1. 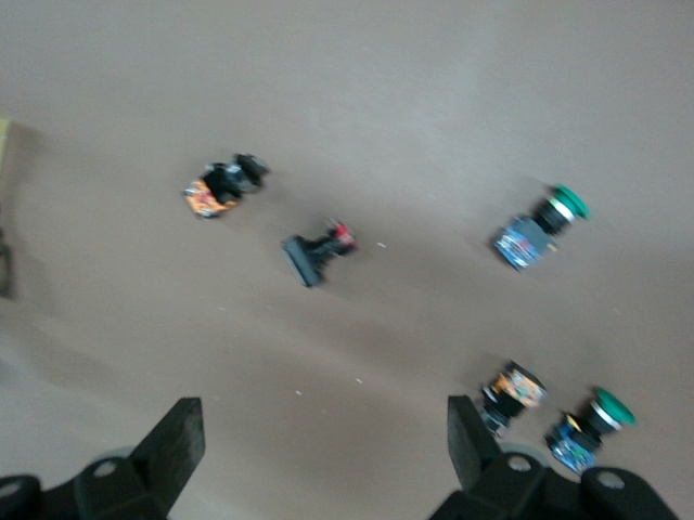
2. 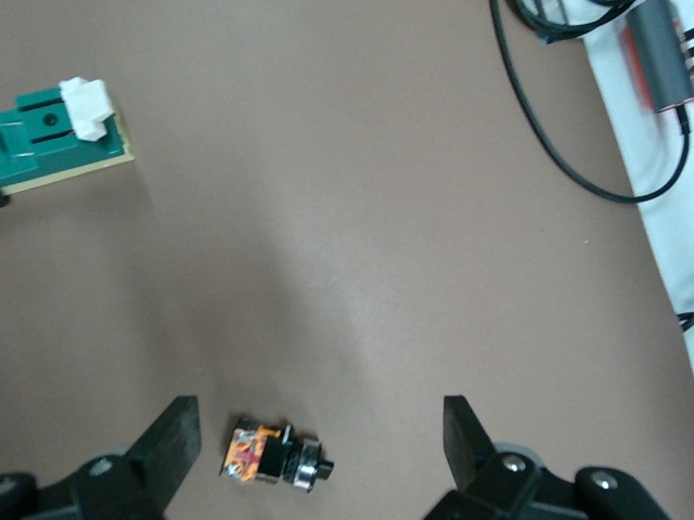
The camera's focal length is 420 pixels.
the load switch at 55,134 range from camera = 27 centimeters
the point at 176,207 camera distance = 32 centimeters
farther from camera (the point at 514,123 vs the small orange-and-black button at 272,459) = The point at 514,123
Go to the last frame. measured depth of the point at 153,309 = 32 centimeters
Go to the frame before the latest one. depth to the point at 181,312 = 45 centimeters
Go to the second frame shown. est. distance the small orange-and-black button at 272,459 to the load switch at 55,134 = 26 centimeters
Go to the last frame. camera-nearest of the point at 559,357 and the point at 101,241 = The point at 101,241
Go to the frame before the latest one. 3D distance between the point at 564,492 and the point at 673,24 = 42 centimeters
